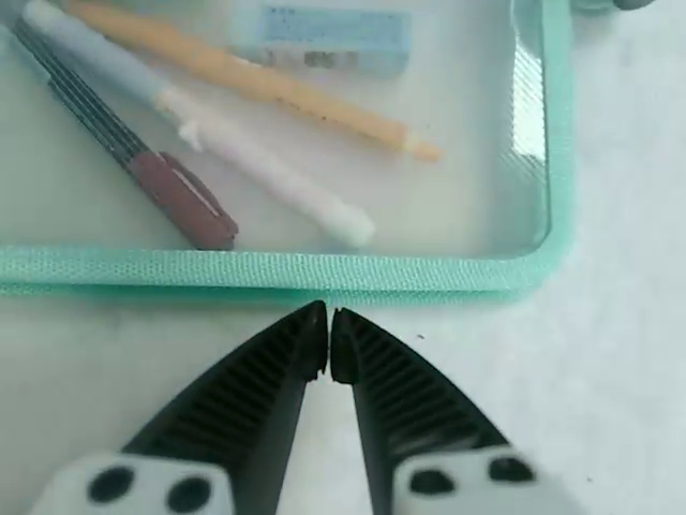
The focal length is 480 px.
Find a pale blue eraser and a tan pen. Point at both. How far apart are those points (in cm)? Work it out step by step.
Pale blue eraser: at (282, 37), depth: about 17.6 cm
Tan pen: at (212, 64), depth: about 17.0 cm
Difference across the image: about 2.7 cm
Depth difference = 17.6 - 17.0 = 0.6 cm
Total distance = sqrt(difference across the image^2 + depth difference^2) = sqrt(2.7^2 + 0.6^2) = 2.8 cm
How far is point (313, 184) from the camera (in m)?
0.168
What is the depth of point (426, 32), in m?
0.182
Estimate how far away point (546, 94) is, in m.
0.182
